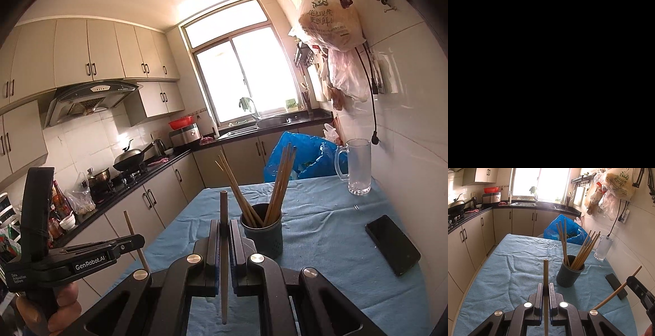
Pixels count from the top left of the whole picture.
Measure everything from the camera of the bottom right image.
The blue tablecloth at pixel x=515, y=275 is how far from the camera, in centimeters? 34.3 centimeters from the camera.
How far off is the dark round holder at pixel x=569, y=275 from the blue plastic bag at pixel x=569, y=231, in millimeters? Roughly 682 millimeters.
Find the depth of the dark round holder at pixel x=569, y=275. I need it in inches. Approximately 12.1 inches.
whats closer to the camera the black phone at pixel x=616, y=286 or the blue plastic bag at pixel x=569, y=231 I'd say the black phone.
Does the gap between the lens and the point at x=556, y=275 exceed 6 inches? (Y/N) Y
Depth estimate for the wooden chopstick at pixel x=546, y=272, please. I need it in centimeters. Somewhere near 11.4 centimeters.
